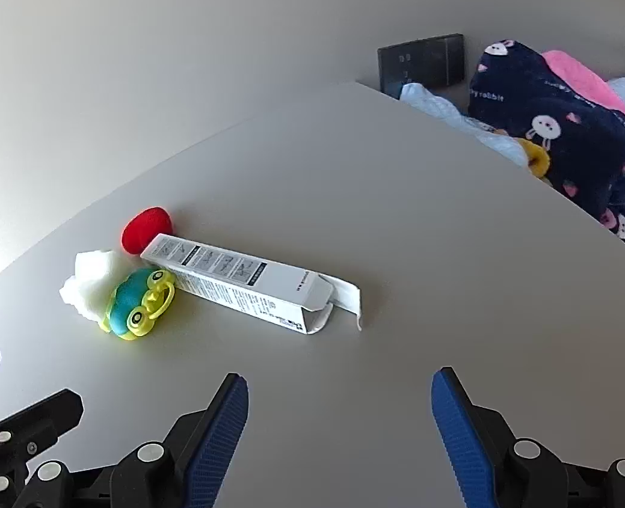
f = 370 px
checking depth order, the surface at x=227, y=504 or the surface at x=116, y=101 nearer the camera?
The surface at x=227, y=504.
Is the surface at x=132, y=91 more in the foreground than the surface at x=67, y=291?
No.
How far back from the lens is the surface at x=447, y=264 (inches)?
9.4 inches.
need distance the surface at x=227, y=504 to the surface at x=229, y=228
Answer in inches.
8.2 inches.
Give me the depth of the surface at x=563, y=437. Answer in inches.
5.8 inches.
